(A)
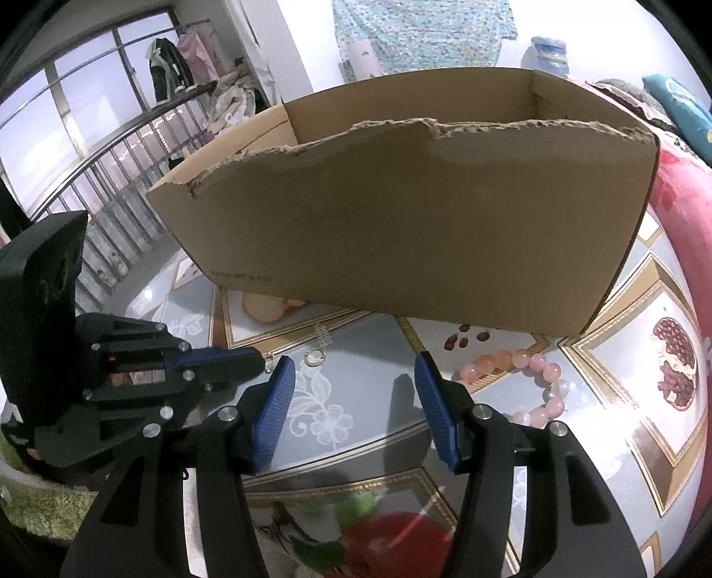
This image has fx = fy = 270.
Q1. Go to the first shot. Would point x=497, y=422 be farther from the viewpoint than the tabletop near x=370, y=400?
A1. no

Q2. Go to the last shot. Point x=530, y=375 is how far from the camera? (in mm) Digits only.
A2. 112

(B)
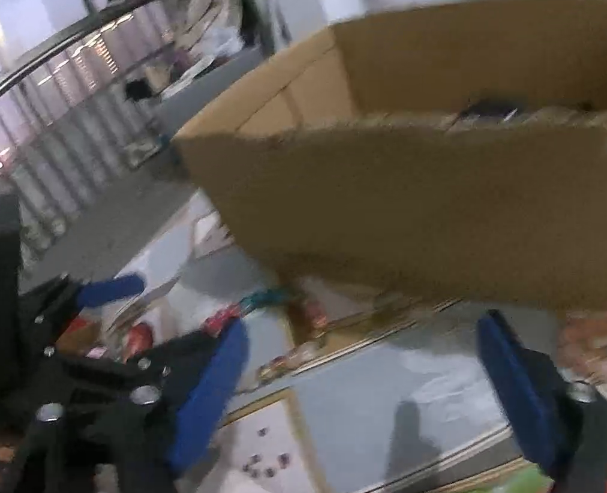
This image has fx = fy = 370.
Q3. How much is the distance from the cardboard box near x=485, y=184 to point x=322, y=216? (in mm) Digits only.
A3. 83

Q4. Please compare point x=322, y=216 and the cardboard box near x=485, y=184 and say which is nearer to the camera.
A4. cardboard box near x=485, y=184

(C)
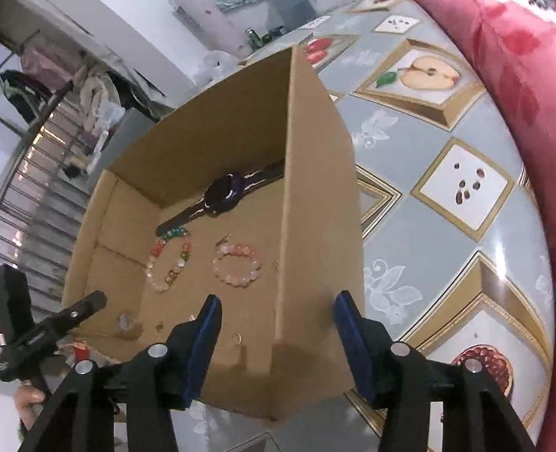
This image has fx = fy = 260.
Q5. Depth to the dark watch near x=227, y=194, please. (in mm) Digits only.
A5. 281

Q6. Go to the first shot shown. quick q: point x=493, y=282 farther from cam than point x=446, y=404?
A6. yes

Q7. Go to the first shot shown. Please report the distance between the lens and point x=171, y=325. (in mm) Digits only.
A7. 226

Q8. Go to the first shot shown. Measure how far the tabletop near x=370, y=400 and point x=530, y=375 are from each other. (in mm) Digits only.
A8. 83

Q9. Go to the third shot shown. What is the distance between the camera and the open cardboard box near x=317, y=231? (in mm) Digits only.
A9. 122

